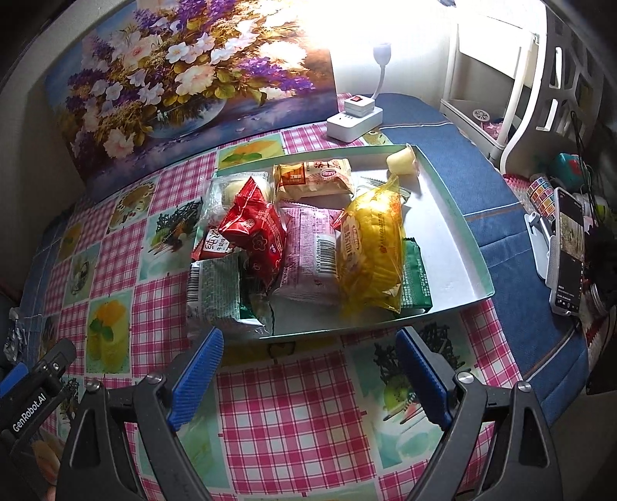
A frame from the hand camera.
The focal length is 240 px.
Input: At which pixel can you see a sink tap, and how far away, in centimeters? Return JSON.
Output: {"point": null, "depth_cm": null}
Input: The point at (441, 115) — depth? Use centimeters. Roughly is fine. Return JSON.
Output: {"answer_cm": 38}
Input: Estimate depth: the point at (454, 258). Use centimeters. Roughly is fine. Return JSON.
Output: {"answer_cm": 22}
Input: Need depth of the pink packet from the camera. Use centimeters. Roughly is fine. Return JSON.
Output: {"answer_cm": 20}
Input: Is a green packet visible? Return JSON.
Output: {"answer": true}
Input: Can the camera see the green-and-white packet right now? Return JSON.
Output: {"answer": true}
